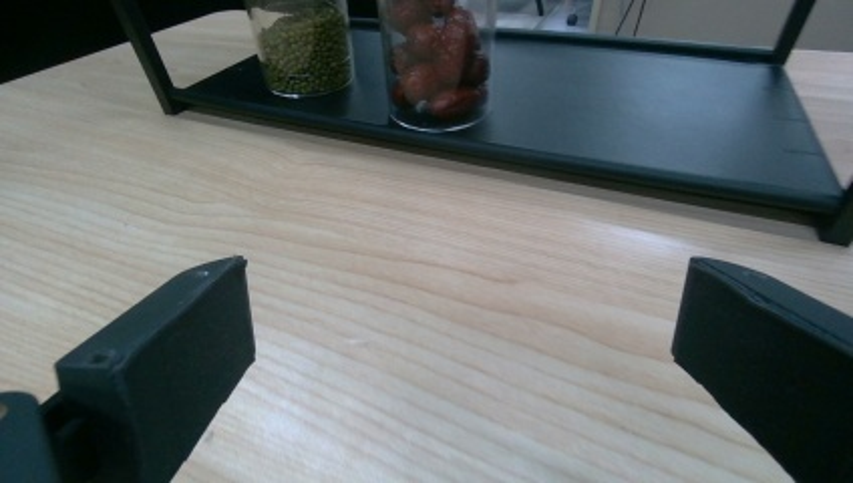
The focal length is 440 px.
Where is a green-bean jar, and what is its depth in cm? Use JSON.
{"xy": [300, 27], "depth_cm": 27.0}
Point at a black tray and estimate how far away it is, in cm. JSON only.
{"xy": [670, 121], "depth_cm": 24.8}
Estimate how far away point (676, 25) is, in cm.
121.6
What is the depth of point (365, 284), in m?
0.174
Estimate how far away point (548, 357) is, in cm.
14.5
